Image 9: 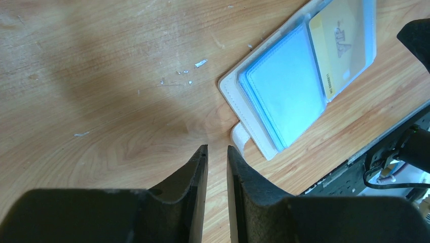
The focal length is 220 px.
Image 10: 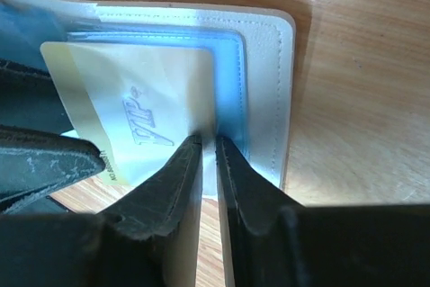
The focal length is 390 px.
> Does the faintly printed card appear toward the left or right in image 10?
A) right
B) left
B
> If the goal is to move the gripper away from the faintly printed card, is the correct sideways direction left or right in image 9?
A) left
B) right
A
